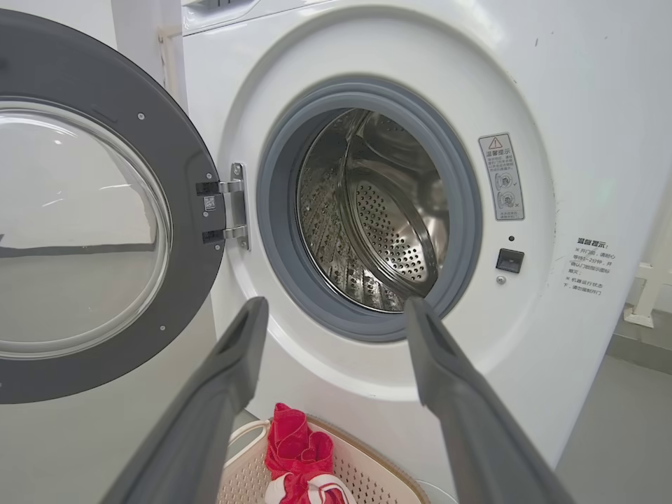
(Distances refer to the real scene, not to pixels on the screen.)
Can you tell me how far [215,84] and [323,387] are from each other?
476 mm

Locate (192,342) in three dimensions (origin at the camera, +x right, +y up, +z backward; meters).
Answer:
(-0.421, -0.266, -0.976)

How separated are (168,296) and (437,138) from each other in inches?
16.22

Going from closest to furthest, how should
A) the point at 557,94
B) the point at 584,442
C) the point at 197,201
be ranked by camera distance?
the point at 557,94 → the point at 197,201 → the point at 584,442

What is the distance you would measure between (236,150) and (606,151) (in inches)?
17.71

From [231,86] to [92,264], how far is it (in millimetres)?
300

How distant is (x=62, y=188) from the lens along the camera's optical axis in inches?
15.13

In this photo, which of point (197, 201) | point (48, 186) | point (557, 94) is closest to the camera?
point (557, 94)

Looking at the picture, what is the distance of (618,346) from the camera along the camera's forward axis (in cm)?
93.0

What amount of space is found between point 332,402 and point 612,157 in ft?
1.483

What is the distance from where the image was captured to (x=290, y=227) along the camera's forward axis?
1.883 feet

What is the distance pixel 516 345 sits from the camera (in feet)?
1.104

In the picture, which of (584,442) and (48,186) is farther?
(584,442)

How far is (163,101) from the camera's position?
1.435 feet

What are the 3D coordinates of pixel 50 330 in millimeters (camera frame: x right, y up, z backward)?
(-361, -98, -410)

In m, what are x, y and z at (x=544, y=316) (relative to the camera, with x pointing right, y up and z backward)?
(0.192, -0.060, -0.316)

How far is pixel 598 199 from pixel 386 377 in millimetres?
319

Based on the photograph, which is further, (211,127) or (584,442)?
(584,442)

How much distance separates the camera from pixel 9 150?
34.8cm

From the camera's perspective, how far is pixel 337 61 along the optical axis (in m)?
0.396

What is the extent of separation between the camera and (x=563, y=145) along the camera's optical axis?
0.280 meters

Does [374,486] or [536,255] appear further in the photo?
[374,486]

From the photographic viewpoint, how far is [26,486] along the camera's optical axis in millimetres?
523
